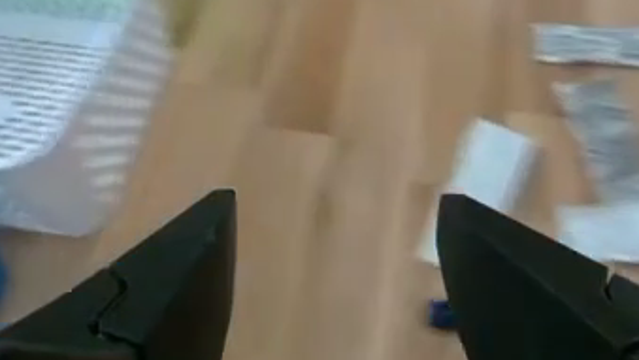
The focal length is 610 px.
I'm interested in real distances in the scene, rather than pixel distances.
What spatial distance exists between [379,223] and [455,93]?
3.39 inches

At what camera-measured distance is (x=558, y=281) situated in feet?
0.245

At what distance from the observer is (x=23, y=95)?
330mm

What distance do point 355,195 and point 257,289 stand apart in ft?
0.212

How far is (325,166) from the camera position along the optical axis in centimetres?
30.6

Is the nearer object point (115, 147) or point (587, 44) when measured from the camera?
point (115, 147)

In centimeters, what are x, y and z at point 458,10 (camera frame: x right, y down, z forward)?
(8.1, -9.9, 35.3)

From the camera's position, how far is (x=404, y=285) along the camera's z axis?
10.86 inches

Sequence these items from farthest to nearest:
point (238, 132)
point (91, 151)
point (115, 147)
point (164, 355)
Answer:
point (238, 132), point (115, 147), point (91, 151), point (164, 355)

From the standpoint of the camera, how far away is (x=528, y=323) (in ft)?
0.257

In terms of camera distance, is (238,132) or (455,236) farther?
(238,132)

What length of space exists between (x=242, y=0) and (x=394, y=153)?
0.139 metres

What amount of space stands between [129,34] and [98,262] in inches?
4.22

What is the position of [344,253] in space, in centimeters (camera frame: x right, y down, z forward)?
(1.1, 3.3, 28.3)

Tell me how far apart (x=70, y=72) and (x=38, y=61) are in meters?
0.024

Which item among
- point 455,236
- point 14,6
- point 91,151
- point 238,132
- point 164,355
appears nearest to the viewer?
point 164,355

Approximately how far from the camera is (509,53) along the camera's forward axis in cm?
33.6

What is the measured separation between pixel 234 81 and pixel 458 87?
121 millimetres

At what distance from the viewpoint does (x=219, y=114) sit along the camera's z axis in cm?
32.3

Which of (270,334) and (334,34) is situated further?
(334,34)

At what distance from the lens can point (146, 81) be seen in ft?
0.990

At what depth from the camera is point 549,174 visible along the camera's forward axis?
0.982 feet

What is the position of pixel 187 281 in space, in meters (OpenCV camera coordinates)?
(-0.016, 0.012, 0.074)
